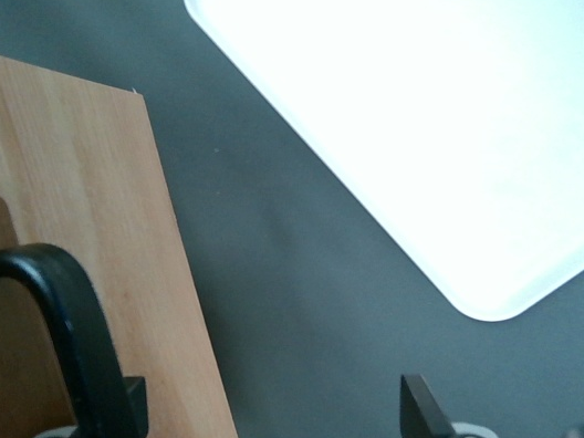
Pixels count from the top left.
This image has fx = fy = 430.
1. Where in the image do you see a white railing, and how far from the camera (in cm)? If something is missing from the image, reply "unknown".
unknown
2. How far does the black handle lie from the point of view of this shot? If something is missing from the image, reply "unknown".
10.1cm.
3. What's the range from the camera to point (150, 118)?
40.2cm.
4. How much distance separates the camera from point (479, 295)?
32.7cm.
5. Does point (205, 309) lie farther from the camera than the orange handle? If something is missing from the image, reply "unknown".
unknown
